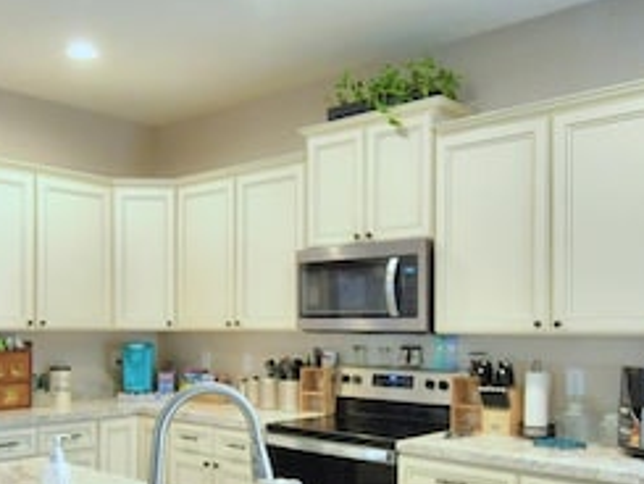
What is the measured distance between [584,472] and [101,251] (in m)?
3.00

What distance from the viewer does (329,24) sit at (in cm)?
361

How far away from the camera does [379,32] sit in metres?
3.71

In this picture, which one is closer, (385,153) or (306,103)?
(385,153)

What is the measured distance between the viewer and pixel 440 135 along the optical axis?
351 centimetres

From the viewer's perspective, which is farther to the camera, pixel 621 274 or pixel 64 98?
pixel 64 98

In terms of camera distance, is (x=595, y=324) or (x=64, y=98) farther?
(x=64, y=98)

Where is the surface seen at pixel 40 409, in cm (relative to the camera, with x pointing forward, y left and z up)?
(408, 158, -94)

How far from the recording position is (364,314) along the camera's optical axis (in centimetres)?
366

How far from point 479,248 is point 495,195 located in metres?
0.23

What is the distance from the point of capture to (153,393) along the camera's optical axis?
15.4ft

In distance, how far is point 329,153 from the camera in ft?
12.7

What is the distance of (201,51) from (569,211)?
195cm

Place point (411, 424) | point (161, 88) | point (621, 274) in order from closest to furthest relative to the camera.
point (621, 274) → point (411, 424) → point (161, 88)

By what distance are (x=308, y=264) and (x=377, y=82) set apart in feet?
3.06

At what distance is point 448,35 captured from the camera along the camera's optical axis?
376cm

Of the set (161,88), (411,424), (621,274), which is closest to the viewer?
(621,274)

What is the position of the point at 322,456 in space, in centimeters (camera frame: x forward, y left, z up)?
(332, 1, -96)

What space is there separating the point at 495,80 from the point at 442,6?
46 centimetres

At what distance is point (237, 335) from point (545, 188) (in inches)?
87.3

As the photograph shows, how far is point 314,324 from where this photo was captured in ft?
12.7

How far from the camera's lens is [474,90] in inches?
148

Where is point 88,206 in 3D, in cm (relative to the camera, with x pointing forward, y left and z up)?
(446, 139, 20)
